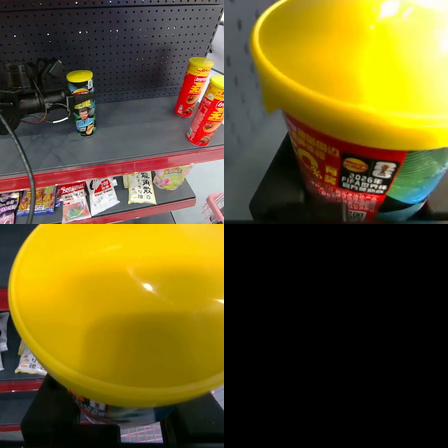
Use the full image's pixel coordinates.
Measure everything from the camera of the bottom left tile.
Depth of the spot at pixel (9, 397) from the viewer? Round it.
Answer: Approx. 103 cm
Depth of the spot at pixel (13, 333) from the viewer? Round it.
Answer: Approx. 77 cm
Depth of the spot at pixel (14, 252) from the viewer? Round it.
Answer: Approx. 42 cm
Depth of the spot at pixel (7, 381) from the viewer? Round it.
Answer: Approx. 68 cm
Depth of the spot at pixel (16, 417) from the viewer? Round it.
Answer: Approx. 99 cm
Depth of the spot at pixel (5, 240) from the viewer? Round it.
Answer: Approx. 45 cm
